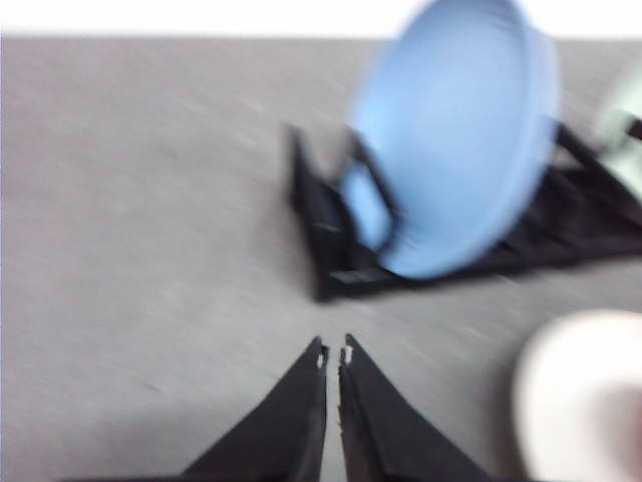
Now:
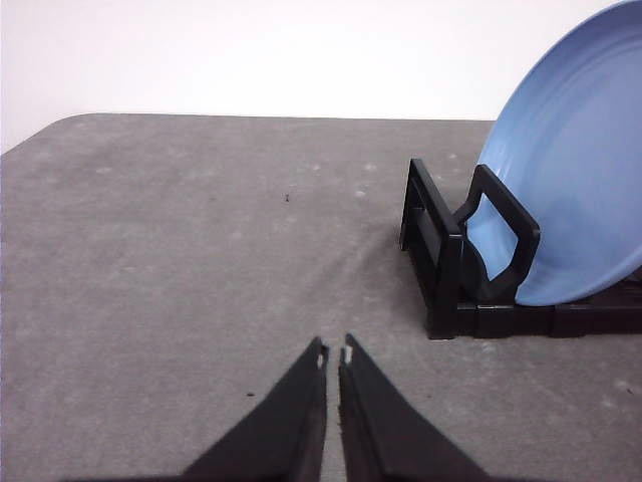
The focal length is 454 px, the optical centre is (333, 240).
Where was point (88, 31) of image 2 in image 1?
out of view
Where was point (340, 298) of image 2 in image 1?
[234, 273]
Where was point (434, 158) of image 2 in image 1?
[323, 90]
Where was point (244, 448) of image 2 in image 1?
on the gripper
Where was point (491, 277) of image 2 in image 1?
[370, 245]
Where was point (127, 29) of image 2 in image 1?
out of view
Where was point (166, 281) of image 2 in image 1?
[48, 271]
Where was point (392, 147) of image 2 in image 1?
[281, 79]
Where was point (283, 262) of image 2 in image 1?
[173, 236]
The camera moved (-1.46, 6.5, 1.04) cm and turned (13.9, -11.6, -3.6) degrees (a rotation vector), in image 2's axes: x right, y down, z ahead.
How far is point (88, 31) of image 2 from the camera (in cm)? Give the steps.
Match in image 1: out of view, so can't triangulate
Depth ≈ 64.7 cm
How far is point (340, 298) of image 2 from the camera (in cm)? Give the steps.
Match in image 1: (234, 273)
Lens distortion: small
Corrected for the turn = (234, 273) rotated by (-13.9, 11.6, 3.6) degrees = (320, 382)
Parallax in y = 382 − 298 = 84 px
Pixels from centre = 382 − 240 = 142 px
Depth = (focal length × move down − pixels from centre × move ahead) / parallax = (454 × 6.5 − 142 × 1.04) / 84 = (2951 − 147.68) / 84 = 2803.32 / 84 = 33.4 cm
